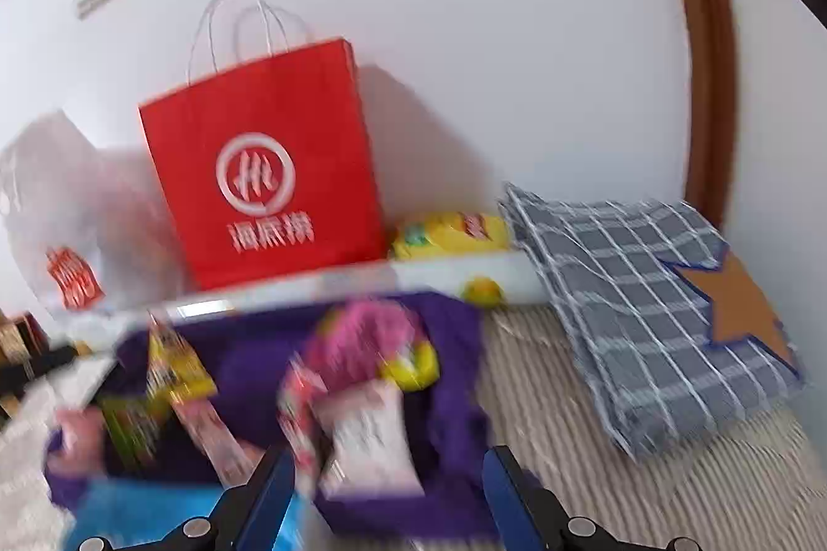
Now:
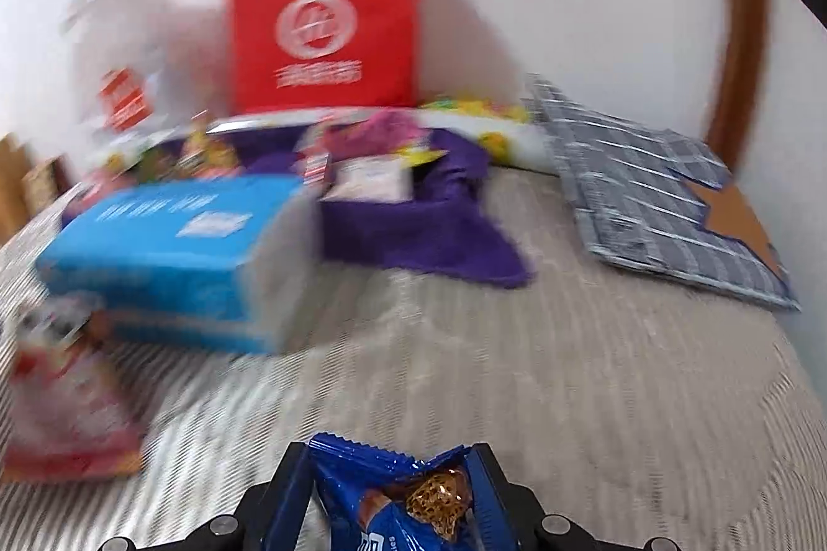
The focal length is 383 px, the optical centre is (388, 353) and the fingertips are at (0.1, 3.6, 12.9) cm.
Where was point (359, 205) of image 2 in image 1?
[365, 504]
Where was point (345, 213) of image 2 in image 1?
[351, 510]
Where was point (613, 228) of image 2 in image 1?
[629, 419]
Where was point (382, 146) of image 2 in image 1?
[365, 367]
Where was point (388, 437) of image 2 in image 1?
out of view
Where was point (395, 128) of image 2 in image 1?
[373, 334]
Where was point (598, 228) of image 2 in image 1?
[615, 414]
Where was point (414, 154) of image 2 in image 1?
[402, 371]
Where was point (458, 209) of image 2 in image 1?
[465, 472]
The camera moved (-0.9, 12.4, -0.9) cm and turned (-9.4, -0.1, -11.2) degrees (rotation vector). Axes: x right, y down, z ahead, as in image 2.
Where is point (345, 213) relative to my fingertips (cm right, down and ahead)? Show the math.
Same point in image 1: (351, 510)
Lens distortion: too large to triangulate
Depth by eye ≈ 20.5 cm
Right of the camera ≈ -2.4 cm
Down from the camera ≈ -7.9 cm
From the fingertips = (right, down, depth) - fingertips = (-2.4, -7.9, 20.5) - (0.1, 3.6, 12.9) = (-2.5, -11.5, 7.6) cm
Would closing now pinch that exact spot? no
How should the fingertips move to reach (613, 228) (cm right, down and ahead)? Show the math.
Same point in image 1: (629, 419)
Lens distortion: too large to triangulate
Depth by eye ≈ 21.9 cm
Right of the camera ≈ 15.3 cm
Down from the camera ≈ -8.6 cm
From the fingertips = (right, down, depth) - fingertips = (15.3, -8.6, 21.9) - (0.1, 3.6, 12.9) = (15.2, -12.2, 9.0) cm
Would closing now pinch that exact spot? no
